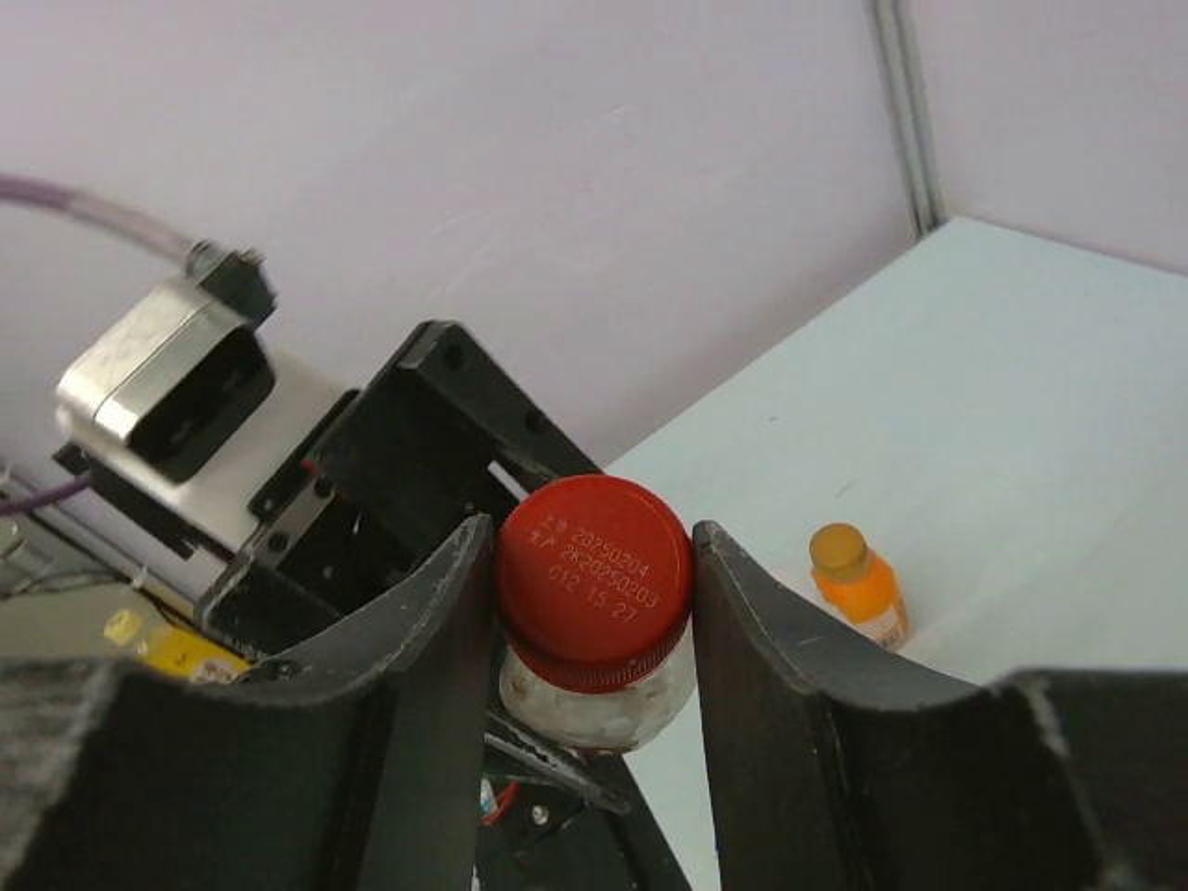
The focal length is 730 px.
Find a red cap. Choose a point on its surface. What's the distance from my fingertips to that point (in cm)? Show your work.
Where the fingertips would meet: pixel (596, 532), depth ≈ 14.9 cm
Red cap: pixel (596, 555), depth ≈ 13.6 cm
Ahead = object depth - fingertip depth = 13.6 - 14.9 = -1.3 cm
Right of the fingertips ≈ 0.0 cm
Down from the fingertips ≈ 0.3 cm
Total distance = √(ahead² + right² + down²) = √((-1.3)² + 0.0² + 0.3²) = 1.3 cm
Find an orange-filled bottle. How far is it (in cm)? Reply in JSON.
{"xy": [856, 580], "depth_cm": 51.9}
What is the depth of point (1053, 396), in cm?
66.4
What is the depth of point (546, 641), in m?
0.13
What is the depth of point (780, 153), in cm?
82.8
